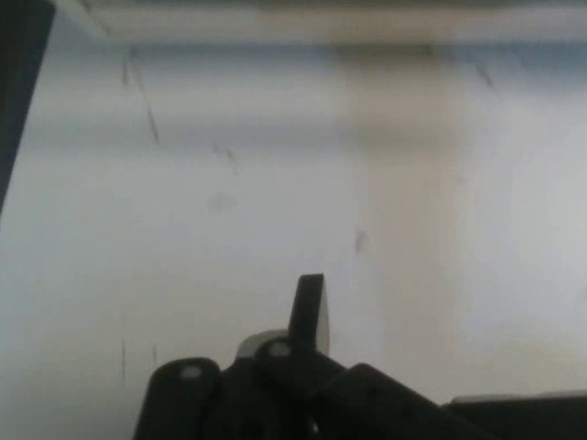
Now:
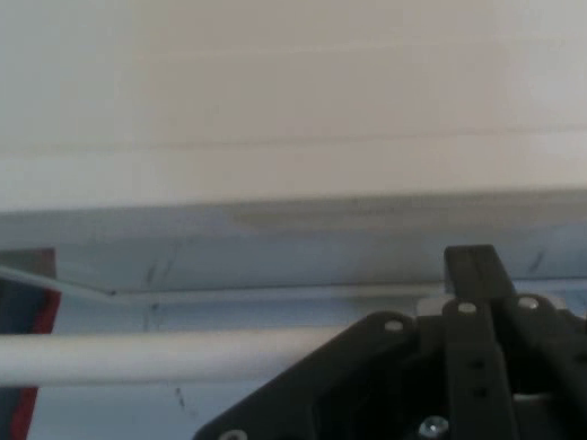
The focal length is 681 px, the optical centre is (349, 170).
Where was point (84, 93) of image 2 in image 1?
out of view
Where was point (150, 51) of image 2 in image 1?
out of view
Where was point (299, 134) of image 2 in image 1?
out of view
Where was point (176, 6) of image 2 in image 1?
out of view
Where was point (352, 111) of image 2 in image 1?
out of view
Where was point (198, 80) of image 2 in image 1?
out of view
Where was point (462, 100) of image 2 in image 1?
out of view
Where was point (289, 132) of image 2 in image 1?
out of view
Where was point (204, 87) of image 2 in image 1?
out of view
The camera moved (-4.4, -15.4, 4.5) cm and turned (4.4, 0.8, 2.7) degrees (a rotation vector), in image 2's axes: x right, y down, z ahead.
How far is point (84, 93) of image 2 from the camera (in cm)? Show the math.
In image 1: out of view, so can't triangulate
Estimated depth ≈ 24.3 cm
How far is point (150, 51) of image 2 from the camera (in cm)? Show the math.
In image 1: out of view, so can't triangulate
Estimated depth ≈ 24.8 cm
